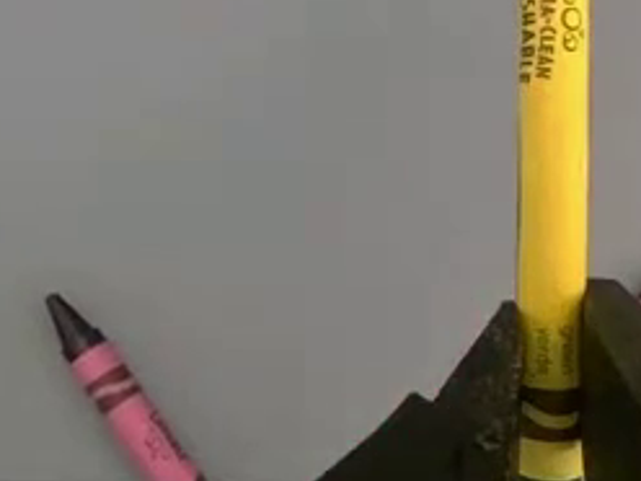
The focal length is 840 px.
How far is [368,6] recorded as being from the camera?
212mm

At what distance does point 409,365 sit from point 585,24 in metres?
0.11

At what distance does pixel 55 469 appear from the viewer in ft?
0.55

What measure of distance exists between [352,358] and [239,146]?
0.05 metres

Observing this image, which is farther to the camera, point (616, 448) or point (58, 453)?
point (58, 453)

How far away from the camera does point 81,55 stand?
0.626ft

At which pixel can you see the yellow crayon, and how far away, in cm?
[551, 122], 9.7 cm

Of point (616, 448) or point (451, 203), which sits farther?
point (451, 203)

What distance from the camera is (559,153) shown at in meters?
0.10

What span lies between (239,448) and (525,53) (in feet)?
0.36

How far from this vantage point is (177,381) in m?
0.18

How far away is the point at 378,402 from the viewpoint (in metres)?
0.19

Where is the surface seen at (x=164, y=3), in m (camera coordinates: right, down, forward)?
(-0.036, -0.056, 0.199)

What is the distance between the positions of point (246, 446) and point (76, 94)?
83 millimetres

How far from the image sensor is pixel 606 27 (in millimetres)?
229

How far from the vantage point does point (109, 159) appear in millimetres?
186

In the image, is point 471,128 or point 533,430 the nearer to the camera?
point 533,430

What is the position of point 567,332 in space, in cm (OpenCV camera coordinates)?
(2.8, 1.0, 9.1)
